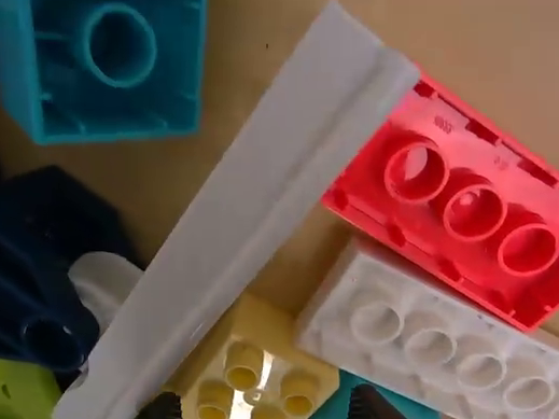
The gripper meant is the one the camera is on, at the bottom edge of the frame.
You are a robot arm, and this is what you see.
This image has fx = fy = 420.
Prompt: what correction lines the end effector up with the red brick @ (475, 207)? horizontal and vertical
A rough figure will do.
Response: right by 47 millimetres / up by 42 millimetres

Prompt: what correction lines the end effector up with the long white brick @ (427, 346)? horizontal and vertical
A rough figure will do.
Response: right by 42 millimetres / up by 5 millimetres

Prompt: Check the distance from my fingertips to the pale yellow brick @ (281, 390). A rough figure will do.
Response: 15 millimetres

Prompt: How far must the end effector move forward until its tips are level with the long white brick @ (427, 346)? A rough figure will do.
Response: 17 millimetres

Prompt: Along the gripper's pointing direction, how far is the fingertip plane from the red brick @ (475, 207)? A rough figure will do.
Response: 19 millimetres

